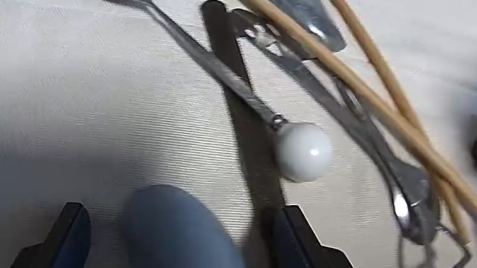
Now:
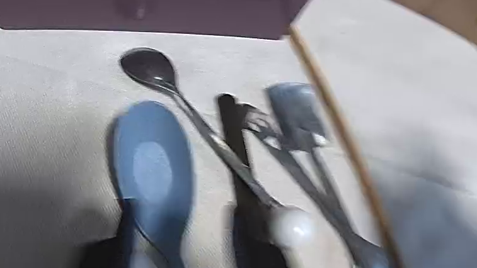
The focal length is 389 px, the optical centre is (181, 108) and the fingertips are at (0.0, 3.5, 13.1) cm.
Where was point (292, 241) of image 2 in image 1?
[309, 166]
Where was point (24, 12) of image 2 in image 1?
out of view
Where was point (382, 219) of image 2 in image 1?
[417, 133]
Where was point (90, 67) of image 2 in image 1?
out of view
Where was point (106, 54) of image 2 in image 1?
out of view
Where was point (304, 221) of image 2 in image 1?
[322, 141]
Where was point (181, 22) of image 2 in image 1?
out of view
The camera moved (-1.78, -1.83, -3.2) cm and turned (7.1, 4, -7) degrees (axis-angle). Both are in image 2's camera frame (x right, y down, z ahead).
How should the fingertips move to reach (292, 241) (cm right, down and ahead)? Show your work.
Match in image 1: (309, 166)
Lens distortion: too large to triangulate
Estimated depth: about 16.0 cm
Right of the camera: about 4.9 cm
Down from the camera: about 5.9 cm
Offset = (right, down, depth) - fingertips = (4.9, 5.9, 16.0) - (0.0, 3.5, 13.1) = (4.9, 2.4, 2.9) cm
Would closing now pinch that exact spot? no
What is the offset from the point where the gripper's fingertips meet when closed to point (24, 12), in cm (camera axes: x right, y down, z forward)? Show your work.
Match in image 1: out of view, so can't triangulate
Estimated depth: about 18.8 cm
Right of the camera: about -8.2 cm
Down from the camera: about -5.0 cm
Offset = (right, down, depth) - fingertips = (-8.2, -5.0, 18.8) - (0.0, 3.5, 13.1) = (-8.2, -8.5, 5.7) cm
Would closing now pinch that exact spot? no
